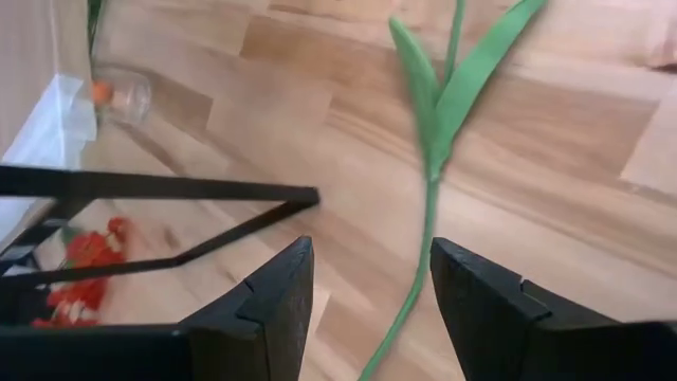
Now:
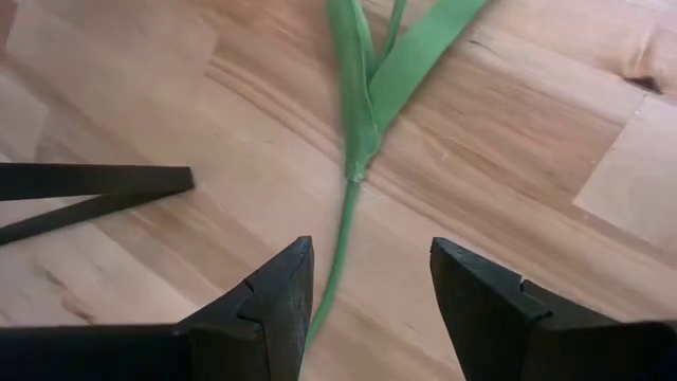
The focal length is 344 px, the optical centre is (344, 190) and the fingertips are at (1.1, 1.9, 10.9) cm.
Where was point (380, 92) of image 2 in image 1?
[444, 114]
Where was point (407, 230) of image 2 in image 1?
[478, 216]
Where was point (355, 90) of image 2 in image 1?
[425, 116]
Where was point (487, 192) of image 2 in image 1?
[541, 178]
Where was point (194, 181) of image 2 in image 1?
[319, 197]
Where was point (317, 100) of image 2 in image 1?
[402, 127]
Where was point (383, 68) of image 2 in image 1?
[443, 97]
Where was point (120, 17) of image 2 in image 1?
[269, 94]
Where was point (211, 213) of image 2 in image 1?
[332, 219]
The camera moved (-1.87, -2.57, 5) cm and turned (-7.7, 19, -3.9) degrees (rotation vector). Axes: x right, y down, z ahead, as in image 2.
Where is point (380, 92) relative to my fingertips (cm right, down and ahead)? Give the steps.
Match in image 1: (444, 114)
Lens distortion: small
Corrected for the turn = (444, 114) rotated by (7.7, -19, 3.9) degrees = (335, 71)
Disparity in x = 335 − 380 = -45 px
Pixels from centre = 335 − 344 = -9 px
Depth = (focal length × move right − pixels from centre × move ahead) ÷ disparity = (344 × (-1.87) − (-9) × 5) ÷ (-45) = (-643.28 − (-45)) ÷ (-45) = -598.28 ÷ (-45) = 13.3 cm
Right of the camera = (x − centre x) × depth ÷ focal length = (380 − 344) × 13.3 ÷ 344 = 1.4 cm
Down from the camera = (y − centre y) × depth ÷ focal length = (92 − 190) × 13.3 ÷ 344 = -3.8 cm
From the fingertips = (right, down, depth) − fingertips = (1.4, -3.8, 13.3) − (1.1, 1.9, 10.9) = (0.3, -5.7, 2.4) cm
Would the fingertips close on that exact spot? no
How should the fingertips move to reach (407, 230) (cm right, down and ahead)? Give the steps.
Match in image 1: (478, 216)
Lens distortion: small
Corrected for the turn = (478, 216) rotated by (7.7, -19, 3.9) degrees = (357, 174)
Disparity in y = 174 − 230 = -56 px
Pixels from centre = 174 − 190 = -16 px
Depth = (focal length × move down − pixels from centre × move ahead) ÷ disparity = (344 × (-2.57) − (-16) × 5) ÷ (-56) = (-884.08 − (-80)) ÷ (-56) = -804.08 ÷ (-56) = 14.4 cm
Right of the camera = (x − centre x) × depth ÷ focal length = (407 − 344) × 14.4 ÷ 344 = 2.6 cm
Down from the camera = (y − centre y) × depth ÷ focal length = (230 − 190) × 14.4 ÷ 344 = 1.7 cm
From the fingertips = (right, down, depth) − fingertips = (2.6, 1.7, 14.4) − (1.1, 1.9, 10.9) = (1.5, -0.2, 3.5) cm
Would the fingertips close on that exact spot? no
